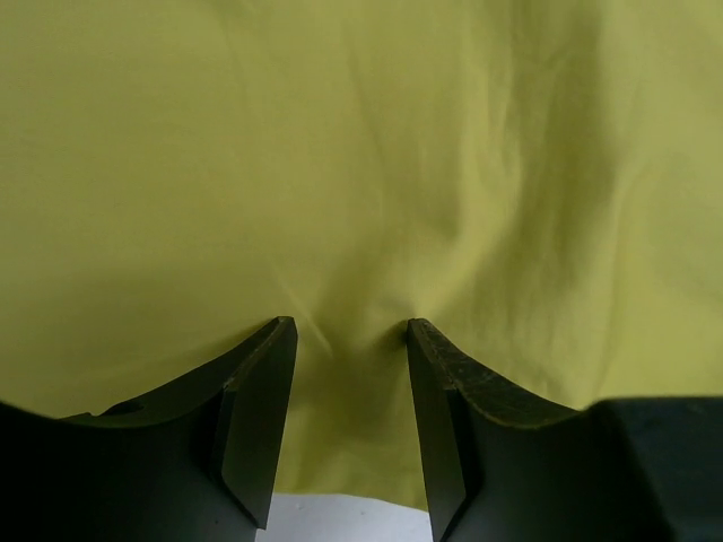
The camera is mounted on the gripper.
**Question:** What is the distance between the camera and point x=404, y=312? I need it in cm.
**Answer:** 14.5 cm

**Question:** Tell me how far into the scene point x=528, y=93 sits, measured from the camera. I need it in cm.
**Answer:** 14.1 cm

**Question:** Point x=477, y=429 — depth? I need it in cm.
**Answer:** 6.3 cm

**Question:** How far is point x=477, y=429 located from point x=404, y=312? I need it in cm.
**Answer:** 8.3 cm

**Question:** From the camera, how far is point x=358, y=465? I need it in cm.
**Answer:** 15.6 cm

